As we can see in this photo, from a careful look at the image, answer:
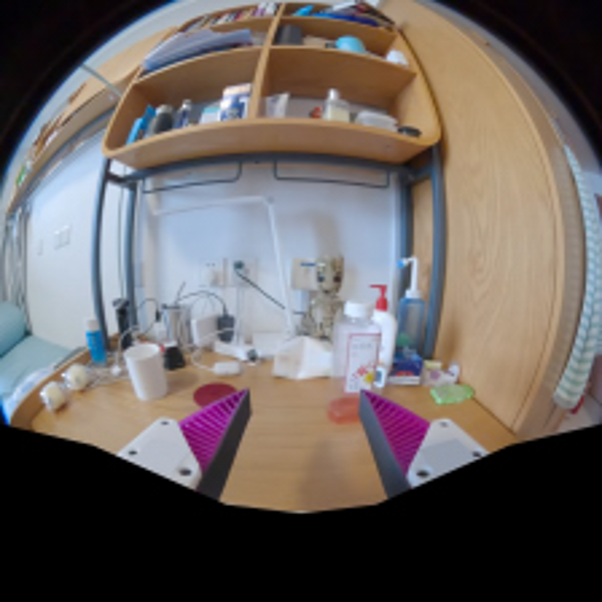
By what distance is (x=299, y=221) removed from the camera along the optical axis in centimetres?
63.1

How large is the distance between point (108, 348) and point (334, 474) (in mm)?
605

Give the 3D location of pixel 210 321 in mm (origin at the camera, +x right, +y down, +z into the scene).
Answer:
(-227, 52, 557)

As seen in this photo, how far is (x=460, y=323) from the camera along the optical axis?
41.8cm

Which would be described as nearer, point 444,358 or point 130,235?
point 444,358

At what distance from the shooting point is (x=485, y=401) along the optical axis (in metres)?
0.305

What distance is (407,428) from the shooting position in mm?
96

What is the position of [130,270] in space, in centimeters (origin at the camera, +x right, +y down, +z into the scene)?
(-52.5, -9.2, 57.4)

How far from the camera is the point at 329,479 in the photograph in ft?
0.708

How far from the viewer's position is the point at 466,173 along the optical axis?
34.7cm

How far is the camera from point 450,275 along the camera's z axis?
1.498ft

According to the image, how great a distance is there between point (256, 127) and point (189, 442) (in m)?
0.486

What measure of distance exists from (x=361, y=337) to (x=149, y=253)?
665mm

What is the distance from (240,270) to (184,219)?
0.238 m

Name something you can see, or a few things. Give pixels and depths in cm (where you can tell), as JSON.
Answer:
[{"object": "red-capped white bottle", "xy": [382, 334]}, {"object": "white cup", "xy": [146, 372], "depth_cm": 32.5}, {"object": "bare wooden desk", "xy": [291, 417], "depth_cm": 34.4}]

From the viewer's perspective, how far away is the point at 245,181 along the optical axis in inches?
23.54

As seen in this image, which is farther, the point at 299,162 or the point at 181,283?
the point at 181,283

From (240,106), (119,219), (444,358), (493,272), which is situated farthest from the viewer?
(119,219)
